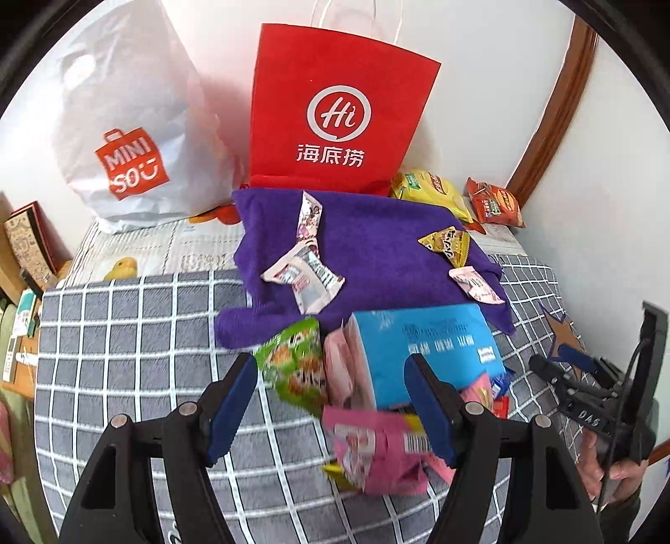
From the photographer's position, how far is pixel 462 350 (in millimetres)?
214

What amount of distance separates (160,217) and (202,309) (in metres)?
0.18

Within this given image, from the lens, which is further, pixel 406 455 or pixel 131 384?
pixel 131 384

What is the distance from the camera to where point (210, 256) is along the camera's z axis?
0.29 m

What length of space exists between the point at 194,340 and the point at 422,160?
53.9 centimetres

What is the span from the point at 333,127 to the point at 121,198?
0.989 ft

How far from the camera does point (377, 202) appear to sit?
1.247 ft

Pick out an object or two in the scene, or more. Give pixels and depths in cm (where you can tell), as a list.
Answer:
- yellow packet [450,244]: 33.4 cm
- white Miniso bag [130,137]
- blue box [427,347]: 20.8 cm
- long wafer packet [309,217]: 32.0 cm
- purple towel [377,234]: 37.6 cm
- green packet [293,364]: 19.3 cm

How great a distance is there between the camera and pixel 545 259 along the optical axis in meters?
0.52

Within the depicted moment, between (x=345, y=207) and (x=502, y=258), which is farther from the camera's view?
(x=502, y=258)

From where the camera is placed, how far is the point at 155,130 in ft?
0.63

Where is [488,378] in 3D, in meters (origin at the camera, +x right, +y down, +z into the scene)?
(0.149, 0.082, 0.200)

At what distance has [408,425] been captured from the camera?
6.45 inches

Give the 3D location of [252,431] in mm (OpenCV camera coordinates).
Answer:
(-68, 121, 191)

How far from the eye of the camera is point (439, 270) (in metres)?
0.35

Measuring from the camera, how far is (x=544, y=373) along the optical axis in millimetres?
167

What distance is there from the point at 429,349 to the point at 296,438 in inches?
5.45

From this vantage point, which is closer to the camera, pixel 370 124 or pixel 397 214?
pixel 370 124
